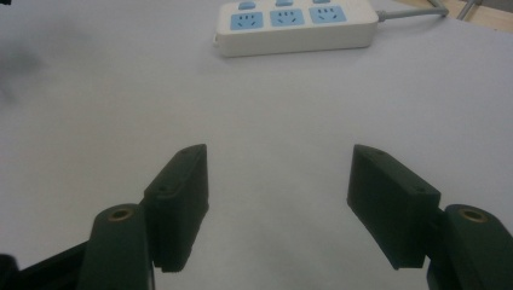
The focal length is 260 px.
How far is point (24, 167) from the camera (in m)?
0.22
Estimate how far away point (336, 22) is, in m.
0.26
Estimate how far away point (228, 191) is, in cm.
19.2
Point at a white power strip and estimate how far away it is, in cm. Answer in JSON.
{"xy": [270, 27], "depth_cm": 26.7}
